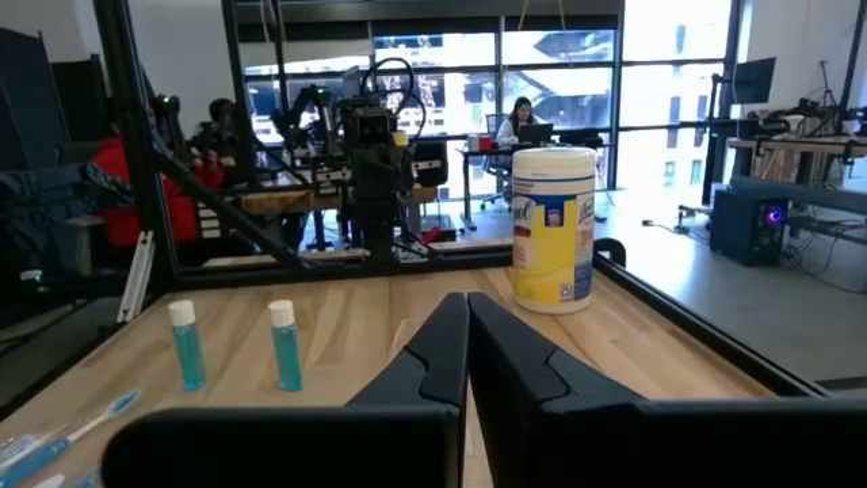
Measuring the gap starting at the white cap near (281,307) and ending at the gripper, which direction would the ruler point, from the camera's view, left or right?
Right.
To approach the white cap near (281,307) from its side facing away from the gripper, should you come in from the left or right, in the camera's view?
Left.
Before grasping, the arm should get the blue bottle near (182,311) into the image centre. Should the camera yaw right or left?
Left.
